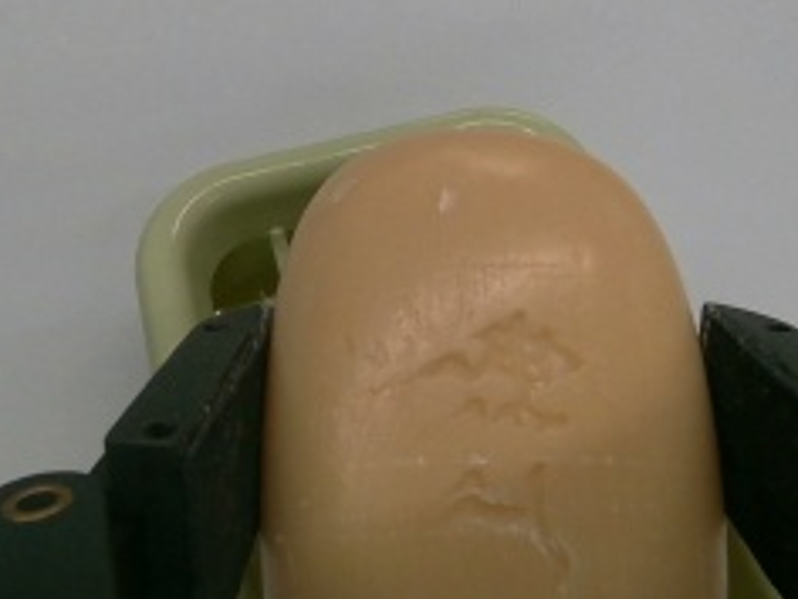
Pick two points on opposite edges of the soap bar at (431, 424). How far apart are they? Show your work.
Physical size ~ 5.2 cm
Opposite edges: (268, 424), (711, 424)
Size in pixels = 711 - 268 = 443 px
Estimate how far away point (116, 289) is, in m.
0.16
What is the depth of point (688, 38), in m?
0.20
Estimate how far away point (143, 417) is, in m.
0.07
